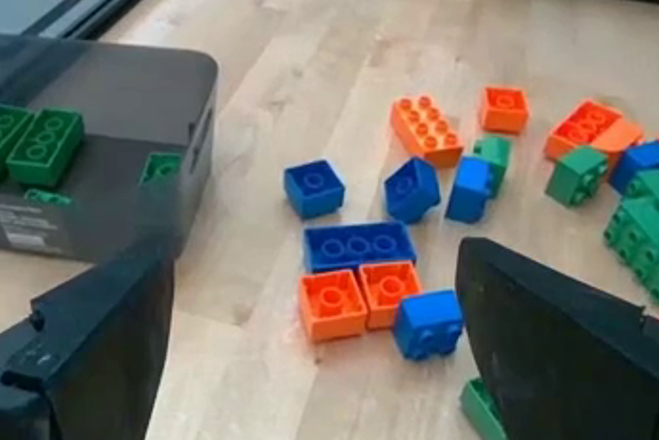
Q1. To line up the gripper with the small orange block near (390, 278), which way, left or right, should the small orange block near (390, 278) be moved in the camera's view?
A1. Left

Q2. Gripper's leading side when heading for the blue brick near (428, 326), camera view: right or left?
A2. Right

